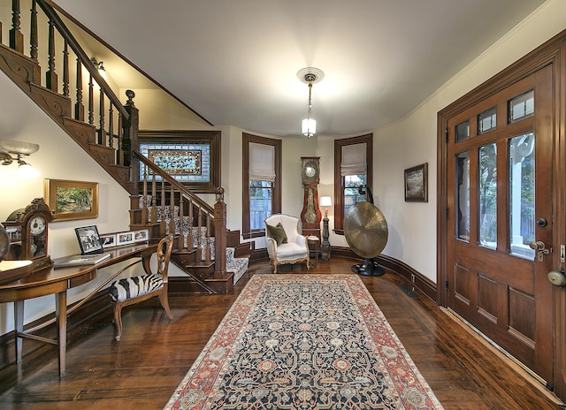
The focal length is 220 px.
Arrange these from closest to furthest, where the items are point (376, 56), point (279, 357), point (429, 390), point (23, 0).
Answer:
point (429, 390) → point (279, 357) → point (376, 56) → point (23, 0)

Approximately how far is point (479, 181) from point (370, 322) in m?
1.72

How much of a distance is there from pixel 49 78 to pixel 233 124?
2.39 metres

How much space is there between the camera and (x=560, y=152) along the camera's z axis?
141 centimetres

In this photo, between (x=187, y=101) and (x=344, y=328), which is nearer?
(x=344, y=328)

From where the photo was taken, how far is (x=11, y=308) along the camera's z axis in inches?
67.1

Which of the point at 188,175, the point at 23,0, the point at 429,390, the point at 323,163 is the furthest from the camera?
the point at 323,163

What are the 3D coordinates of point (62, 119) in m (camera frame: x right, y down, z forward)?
(-1.98, -0.77, 1.99)

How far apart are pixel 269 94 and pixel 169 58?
1.16 metres

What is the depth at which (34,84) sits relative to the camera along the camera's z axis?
1771 mm

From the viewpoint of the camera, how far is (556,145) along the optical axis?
56.2 inches

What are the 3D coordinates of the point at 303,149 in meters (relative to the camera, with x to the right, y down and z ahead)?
(0.46, -1.23, 4.92)

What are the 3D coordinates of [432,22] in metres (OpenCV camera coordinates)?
(1.11, -1.35, 1.64)

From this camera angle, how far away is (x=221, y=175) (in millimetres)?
4160

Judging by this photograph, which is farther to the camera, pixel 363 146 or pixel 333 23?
pixel 363 146

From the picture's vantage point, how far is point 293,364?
1665 mm

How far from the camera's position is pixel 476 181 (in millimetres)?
2115

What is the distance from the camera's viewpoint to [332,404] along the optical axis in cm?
134

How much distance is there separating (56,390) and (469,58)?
4.19 metres

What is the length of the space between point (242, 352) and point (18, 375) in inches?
61.6

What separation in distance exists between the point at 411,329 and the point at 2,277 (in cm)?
306

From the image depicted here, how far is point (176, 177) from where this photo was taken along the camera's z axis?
414 centimetres

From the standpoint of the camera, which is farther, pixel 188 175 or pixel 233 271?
pixel 188 175
